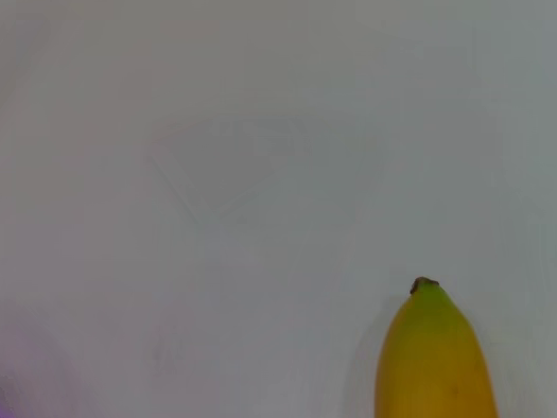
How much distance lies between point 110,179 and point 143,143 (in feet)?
0.073

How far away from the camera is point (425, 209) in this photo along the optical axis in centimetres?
25.1

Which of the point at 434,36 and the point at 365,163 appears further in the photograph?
the point at 434,36

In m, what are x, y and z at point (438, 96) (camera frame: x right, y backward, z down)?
(0.070, -0.282, -0.050)

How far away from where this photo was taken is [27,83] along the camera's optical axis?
0.322 metres

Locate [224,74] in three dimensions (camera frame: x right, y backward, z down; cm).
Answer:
(-2.6, -30.8, -6.4)

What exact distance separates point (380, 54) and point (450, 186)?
0.080 m

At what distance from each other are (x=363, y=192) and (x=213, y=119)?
0.262 feet

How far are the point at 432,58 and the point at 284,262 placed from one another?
0.122 metres

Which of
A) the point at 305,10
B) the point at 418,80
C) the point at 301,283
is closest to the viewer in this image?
the point at 301,283

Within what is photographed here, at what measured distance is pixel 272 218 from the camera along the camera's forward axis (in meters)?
0.259

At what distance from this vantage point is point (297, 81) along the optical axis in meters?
0.299

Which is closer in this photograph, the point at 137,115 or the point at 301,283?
the point at 301,283

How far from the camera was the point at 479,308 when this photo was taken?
0.227 meters

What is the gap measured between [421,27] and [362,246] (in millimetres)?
123

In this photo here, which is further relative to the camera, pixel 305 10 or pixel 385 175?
pixel 305 10

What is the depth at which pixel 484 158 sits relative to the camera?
261 mm

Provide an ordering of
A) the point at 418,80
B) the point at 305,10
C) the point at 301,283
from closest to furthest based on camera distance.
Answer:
the point at 301,283
the point at 418,80
the point at 305,10

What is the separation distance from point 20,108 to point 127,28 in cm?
6.7

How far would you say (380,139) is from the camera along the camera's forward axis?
27.3 cm

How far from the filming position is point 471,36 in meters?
0.298

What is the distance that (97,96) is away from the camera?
31.0cm

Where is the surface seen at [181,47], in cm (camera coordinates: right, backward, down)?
(-4.8, -32.1, -8.0)
